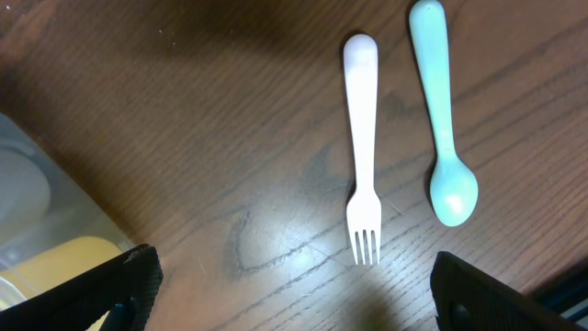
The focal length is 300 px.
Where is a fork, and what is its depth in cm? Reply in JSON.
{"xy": [360, 50], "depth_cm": 18.9}
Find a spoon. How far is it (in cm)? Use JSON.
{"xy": [454, 183], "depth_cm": 20.6}
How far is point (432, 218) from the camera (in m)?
0.223
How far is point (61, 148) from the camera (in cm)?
21.4
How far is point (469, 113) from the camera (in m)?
0.204
